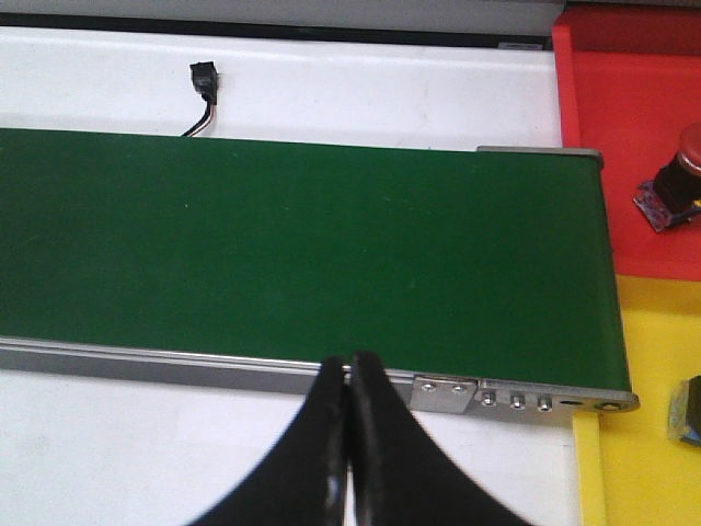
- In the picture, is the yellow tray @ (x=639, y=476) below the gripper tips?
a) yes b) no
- a) yes
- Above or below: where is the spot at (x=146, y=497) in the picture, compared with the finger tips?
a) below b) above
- a) below
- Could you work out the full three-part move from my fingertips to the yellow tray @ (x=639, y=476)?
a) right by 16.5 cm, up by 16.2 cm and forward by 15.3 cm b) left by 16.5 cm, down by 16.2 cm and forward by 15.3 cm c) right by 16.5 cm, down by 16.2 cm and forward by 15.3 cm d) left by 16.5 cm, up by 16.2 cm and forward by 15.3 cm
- c) right by 16.5 cm, down by 16.2 cm and forward by 15.3 cm
